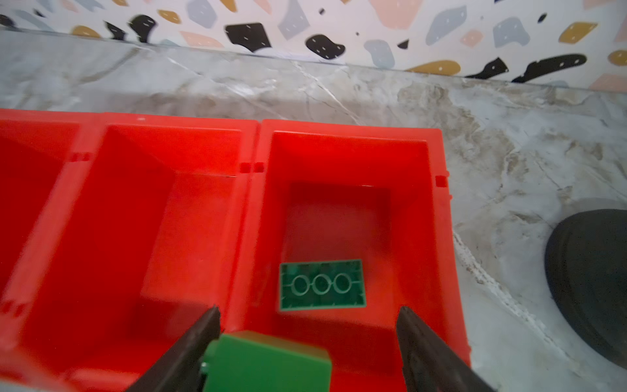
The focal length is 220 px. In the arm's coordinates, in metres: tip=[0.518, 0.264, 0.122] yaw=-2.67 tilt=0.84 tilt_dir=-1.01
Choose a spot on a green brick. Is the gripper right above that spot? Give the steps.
Green brick: pixel (321, 285)
Going straight down, the gripper lands at: (315, 305)
Gap right in the picture ~ 0.004 m
Gap up in the picture ~ 0.012 m
Picture right, in the arm's axes = (cos(yaw), sin(yaw)) = (cos(-2.67), sin(-2.67)) = (-0.891, -0.454)
Picture up, in the arm's axes = (-sin(yaw), cos(yaw)) = (0.454, -0.891)
Move = gap right * picture right + gap up * picture up = 0.004 * (-0.891, -0.454) + 0.012 * (0.454, -0.891) = (0.002, -0.013) m
New position = tip + move = (0.518, 0.264) + (0.002, -0.013) = (0.520, 0.251) m
Distance to move = sqrt(0.002**2 + (-0.013)**2) = 0.013 m
Lined up (within 0.02 m)? 0.013 < 0.02, so yes
